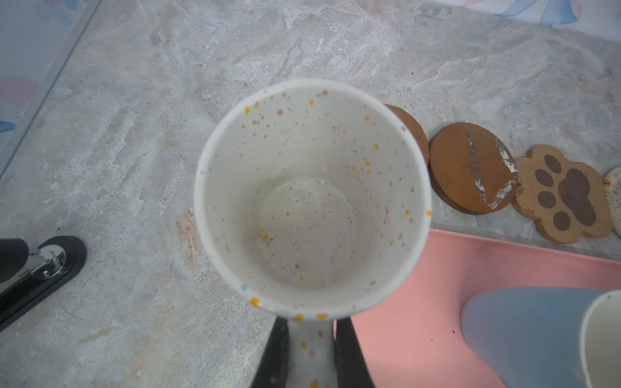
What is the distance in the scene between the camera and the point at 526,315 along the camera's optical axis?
0.150 meters

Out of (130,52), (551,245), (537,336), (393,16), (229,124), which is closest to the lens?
(229,124)

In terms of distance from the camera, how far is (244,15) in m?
0.304

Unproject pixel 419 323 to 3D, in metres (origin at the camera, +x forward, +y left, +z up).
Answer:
(0.214, -0.112, -0.116)

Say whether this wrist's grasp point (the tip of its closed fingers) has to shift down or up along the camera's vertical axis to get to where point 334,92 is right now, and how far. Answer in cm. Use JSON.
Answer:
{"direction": "up", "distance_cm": 8.5}

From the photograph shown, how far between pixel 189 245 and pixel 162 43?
0.249m

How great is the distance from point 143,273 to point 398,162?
0.246 meters

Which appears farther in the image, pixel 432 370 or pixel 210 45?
pixel 210 45

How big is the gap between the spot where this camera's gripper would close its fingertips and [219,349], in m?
0.153

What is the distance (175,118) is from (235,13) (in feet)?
0.560

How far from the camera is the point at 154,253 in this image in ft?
0.709

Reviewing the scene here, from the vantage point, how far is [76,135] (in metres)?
0.241

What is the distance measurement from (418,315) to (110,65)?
0.443 m

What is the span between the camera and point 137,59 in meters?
0.272

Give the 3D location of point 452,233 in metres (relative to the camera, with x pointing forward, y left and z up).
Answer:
(0.230, -0.156, -0.036)

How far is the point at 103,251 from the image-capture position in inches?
8.40

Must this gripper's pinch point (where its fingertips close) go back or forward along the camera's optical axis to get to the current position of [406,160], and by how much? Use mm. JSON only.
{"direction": "back", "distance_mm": 21}

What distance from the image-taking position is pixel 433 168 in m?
0.252

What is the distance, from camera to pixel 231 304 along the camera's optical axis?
8.21 inches

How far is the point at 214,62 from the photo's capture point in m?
0.279

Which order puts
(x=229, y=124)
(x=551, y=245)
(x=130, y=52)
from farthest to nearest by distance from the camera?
(x=130, y=52)
(x=551, y=245)
(x=229, y=124)

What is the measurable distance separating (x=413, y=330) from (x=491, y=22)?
0.437m

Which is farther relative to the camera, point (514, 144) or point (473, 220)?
point (514, 144)

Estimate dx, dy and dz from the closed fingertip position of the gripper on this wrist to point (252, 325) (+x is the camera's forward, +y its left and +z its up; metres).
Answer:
(0.110, 0.051, -0.063)

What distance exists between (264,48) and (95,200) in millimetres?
259

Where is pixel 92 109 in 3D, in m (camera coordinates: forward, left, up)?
(0.251, 0.246, 0.095)

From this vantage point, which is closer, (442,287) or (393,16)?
(442,287)
